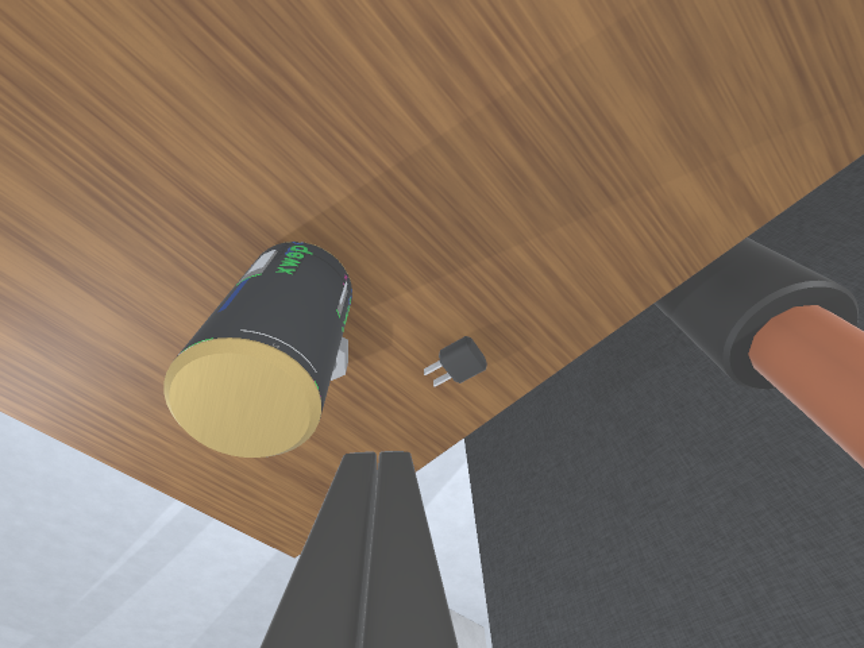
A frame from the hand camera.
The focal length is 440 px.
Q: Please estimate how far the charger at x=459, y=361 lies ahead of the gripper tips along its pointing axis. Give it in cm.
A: 17.7 cm forward.
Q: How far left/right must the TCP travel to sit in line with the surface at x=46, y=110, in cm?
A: My estimate is 18.5 cm to the left.
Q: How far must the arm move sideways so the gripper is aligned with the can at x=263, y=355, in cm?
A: I'd say 5.1 cm to the left.
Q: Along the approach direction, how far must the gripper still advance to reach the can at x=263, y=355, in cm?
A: It's 7.1 cm.
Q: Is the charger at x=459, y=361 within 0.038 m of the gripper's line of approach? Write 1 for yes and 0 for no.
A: 0
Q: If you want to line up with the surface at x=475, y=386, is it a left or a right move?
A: Pretty sure it's right.
